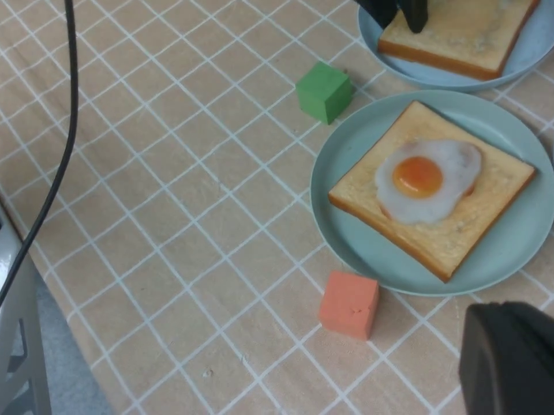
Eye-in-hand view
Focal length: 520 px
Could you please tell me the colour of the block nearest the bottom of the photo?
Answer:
Orange-red
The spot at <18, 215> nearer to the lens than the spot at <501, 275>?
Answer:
nope
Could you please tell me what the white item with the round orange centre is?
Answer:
It is a fried egg.
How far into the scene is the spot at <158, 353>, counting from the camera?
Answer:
40.7 cm
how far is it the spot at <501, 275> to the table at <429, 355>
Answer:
7.6 cm
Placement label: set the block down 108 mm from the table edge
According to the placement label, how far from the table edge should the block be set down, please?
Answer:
108 mm
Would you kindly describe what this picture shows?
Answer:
A tile-patterned surface holds two plates with slices of bread, one topped with a fried egg, along with a green block and an orange-red block, while dark gripper parts show at the edges.
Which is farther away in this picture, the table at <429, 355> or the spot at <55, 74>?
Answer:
the spot at <55, 74>
